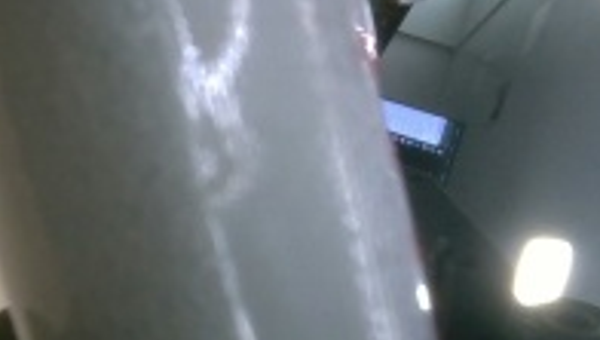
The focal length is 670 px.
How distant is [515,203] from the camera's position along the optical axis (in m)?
3.787

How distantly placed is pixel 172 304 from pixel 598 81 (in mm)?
3895

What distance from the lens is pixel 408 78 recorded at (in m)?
3.961

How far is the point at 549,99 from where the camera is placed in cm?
381.2

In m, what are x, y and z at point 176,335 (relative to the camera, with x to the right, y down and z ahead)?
(-0.010, 0.013, 0.050)

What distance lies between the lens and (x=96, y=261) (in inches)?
1.94

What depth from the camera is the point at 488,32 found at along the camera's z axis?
3.989m

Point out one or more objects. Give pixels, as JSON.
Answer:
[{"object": "bag", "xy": [200, 182]}]

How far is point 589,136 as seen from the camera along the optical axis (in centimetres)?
356.8

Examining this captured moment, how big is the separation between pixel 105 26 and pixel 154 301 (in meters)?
0.021

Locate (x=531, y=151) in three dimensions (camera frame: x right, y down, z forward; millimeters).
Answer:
(1228, -100, 3814)

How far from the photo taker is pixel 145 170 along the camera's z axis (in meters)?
0.048

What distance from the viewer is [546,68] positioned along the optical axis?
12.701ft
